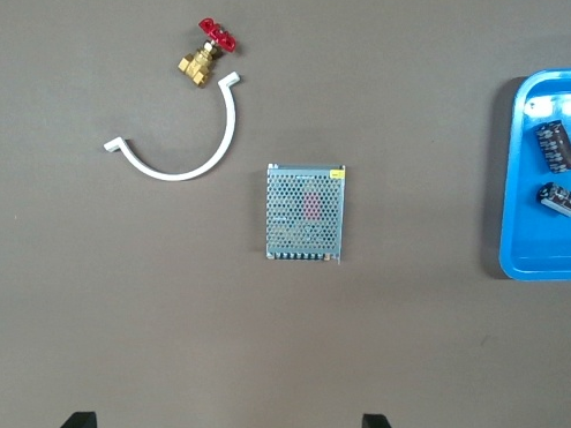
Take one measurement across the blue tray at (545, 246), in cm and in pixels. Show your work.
True span ≈ 26.4 cm
Opposite edges: (561, 69), (561, 279)
Span in the image = 279 − 69 = 210 px
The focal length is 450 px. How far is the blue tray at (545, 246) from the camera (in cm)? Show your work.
Depth = focal length × true span ÷ span in the image = 450 × 26.4 ÷ 210 = 56.6 cm
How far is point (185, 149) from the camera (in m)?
0.606
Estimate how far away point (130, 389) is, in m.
0.699
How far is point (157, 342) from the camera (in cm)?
67.7
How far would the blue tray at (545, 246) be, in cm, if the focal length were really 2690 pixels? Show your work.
Depth = focal length × true span ÷ span in the image = 2690 × 26.4 ÷ 210 = 338.2 cm
